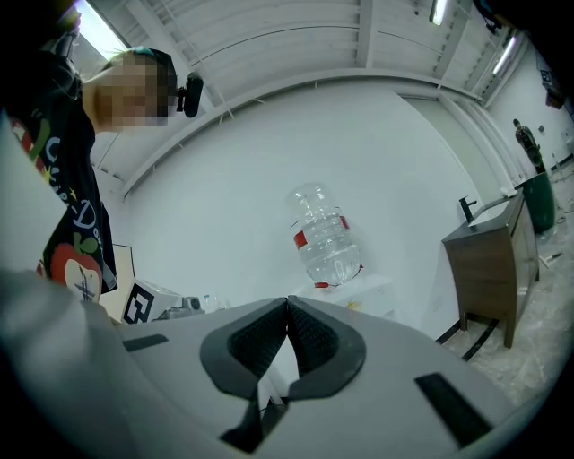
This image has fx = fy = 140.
Input: Can I get the width of the bottle at pixel x=329, y=254? Answer in cm.
Output: 22.6 cm
Input: How long is the bottle at pixel x=329, y=254 physically? Answer in cm.
Output: 42.7 cm
